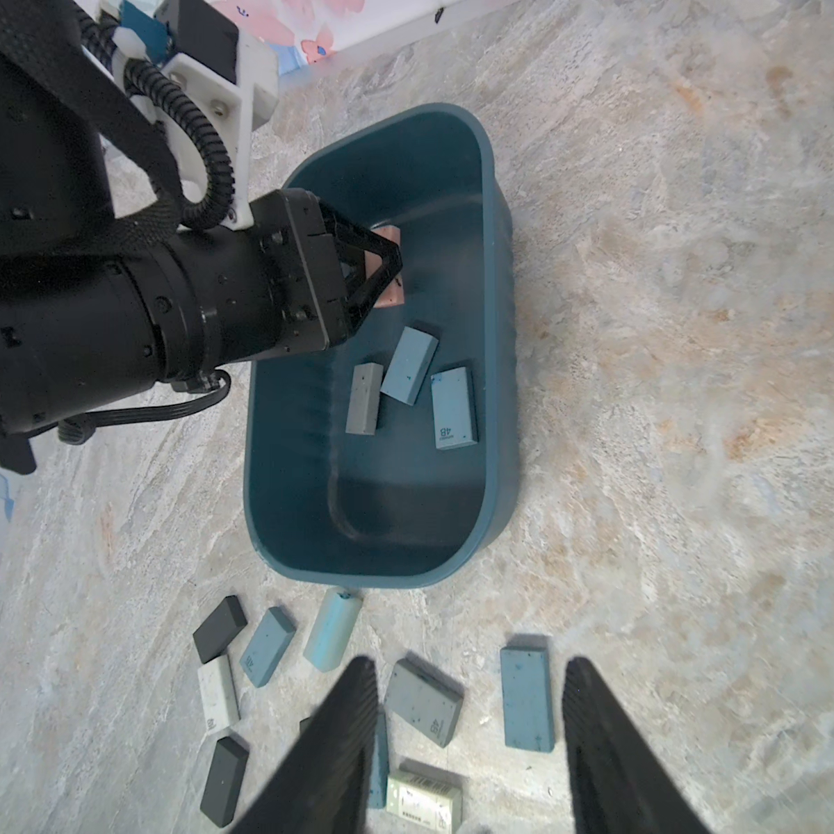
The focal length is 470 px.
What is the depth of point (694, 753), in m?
0.216
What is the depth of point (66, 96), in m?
0.128
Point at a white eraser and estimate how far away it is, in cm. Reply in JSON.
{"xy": [421, 797], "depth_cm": 25.6}
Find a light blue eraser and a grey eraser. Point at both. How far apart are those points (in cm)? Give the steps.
Light blue eraser: at (452, 408), depth ≈ 28.5 cm
Grey eraser: at (424, 703), depth ≈ 26.6 cm
Gap across the image ≈ 15.7 cm
Depth gap = 28.5 − 26.6 = 1.9 cm
Straight-line distance = √(gap across the image² + depth gap²) = √(15.7² + 1.9²) = 15.8 cm
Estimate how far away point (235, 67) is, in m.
0.209
